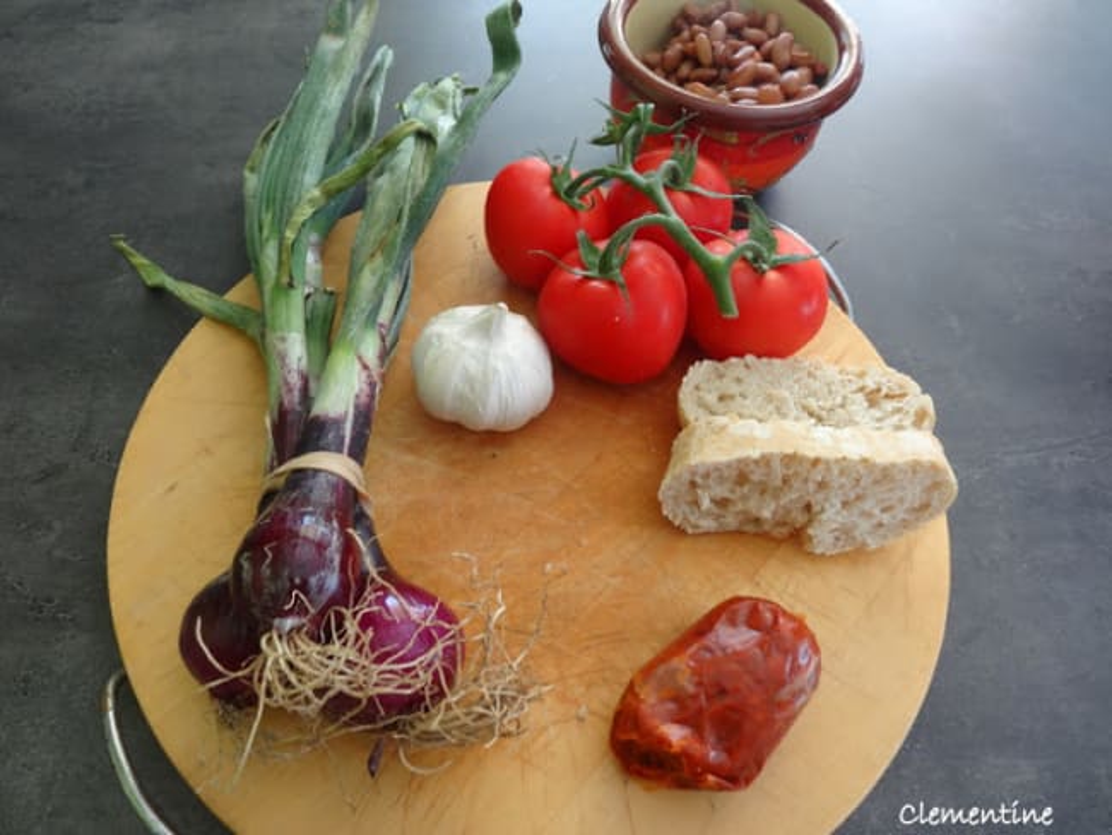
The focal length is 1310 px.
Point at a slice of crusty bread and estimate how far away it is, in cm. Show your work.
Position in the image: (806, 481)
Endpoints: (666, 478), (957, 488)
Size in the image = √((957 − 666)² + (488 − 478)²) = 291 px
Real size ≈ 11.0 cm
Depth = focal length × real size ÷ size in the image = 1310 × 11.0 ÷ 291 = 49.5 cm
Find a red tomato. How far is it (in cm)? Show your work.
Position in the image: (616, 315)
Endpoints: (541, 329), (686, 303)
Size in the image = √((686 − 541)² + (329 − 303)²) = 147 px
Real size ≈ 5.9 cm
Depth = focal length × real size ÷ size in the image = 1310 × 5.9 ÷ 147 = 52.6 cm
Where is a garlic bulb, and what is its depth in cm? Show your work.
Position in the image: (483, 368)
Endpoints: (414, 346), (551, 390)
Size in the image = √((551 − 414)² + (390 − 346)²) = 144 px
Real size ≈ 5.7 cm
Depth = focal length × real size ÷ size in the image = 1310 × 5.7 ÷ 144 = 51.9 cm
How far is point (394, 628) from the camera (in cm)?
44.4
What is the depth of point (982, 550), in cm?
60.0
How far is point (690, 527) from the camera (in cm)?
51.3
